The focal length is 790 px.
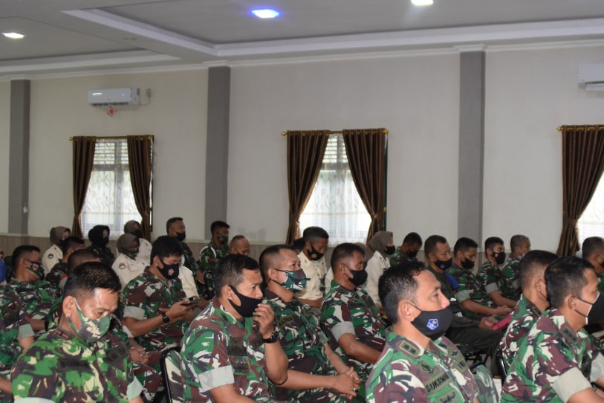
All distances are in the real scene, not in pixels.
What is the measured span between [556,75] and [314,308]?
15.3ft

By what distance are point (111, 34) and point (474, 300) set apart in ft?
17.3

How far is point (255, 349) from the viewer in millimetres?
3364

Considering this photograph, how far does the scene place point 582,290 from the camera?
281 cm

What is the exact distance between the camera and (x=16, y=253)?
500cm

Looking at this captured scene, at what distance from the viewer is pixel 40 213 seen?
493 inches

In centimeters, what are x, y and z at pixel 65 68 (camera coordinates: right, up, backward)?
(-348, 195, -1190)

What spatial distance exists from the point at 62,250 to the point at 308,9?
352cm

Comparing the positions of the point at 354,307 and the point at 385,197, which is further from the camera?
the point at 385,197

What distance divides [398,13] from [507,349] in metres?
5.80

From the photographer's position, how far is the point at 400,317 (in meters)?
2.46

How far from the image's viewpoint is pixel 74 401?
8.67 ft

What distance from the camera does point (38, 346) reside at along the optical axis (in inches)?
104

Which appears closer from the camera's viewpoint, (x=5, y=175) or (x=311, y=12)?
(x=311, y=12)

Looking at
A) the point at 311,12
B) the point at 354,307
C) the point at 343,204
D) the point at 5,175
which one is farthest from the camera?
the point at 5,175

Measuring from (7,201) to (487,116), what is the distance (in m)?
7.64

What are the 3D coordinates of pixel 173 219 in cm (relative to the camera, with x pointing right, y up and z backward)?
(-156, -22, -974)

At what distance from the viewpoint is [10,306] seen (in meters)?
4.82

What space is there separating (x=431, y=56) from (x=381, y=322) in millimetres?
5903

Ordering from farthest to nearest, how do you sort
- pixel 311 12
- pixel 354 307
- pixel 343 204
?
pixel 343 204 > pixel 311 12 > pixel 354 307

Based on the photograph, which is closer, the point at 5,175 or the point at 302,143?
the point at 302,143

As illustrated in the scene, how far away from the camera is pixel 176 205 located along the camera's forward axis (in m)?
11.4

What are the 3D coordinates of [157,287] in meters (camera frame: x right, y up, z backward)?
(-0.91, -0.54, -5.04)
